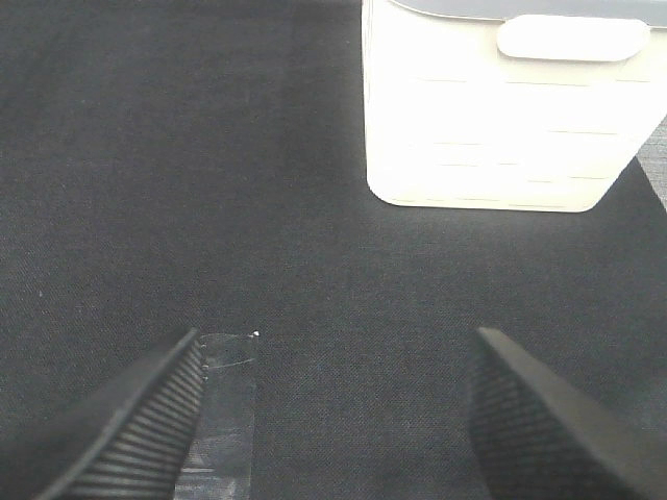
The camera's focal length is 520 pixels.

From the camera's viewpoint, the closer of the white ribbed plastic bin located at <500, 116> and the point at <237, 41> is the white ribbed plastic bin located at <500, 116>.
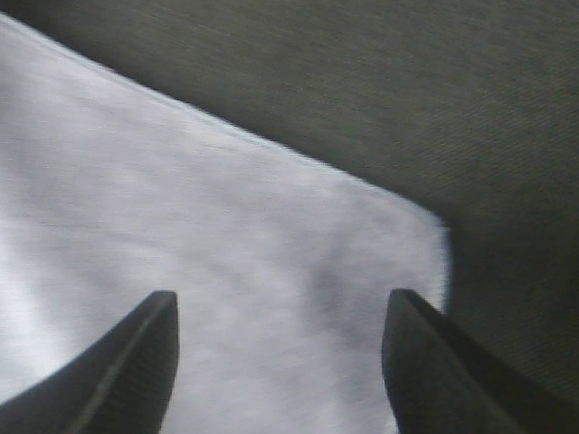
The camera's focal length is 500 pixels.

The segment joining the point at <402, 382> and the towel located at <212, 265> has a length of 0.119 m.
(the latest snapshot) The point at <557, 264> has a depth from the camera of 0.198 m.
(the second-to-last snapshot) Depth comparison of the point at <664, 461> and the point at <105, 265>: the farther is the point at <105, 265>.
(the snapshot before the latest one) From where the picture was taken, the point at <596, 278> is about 0.409 m away.
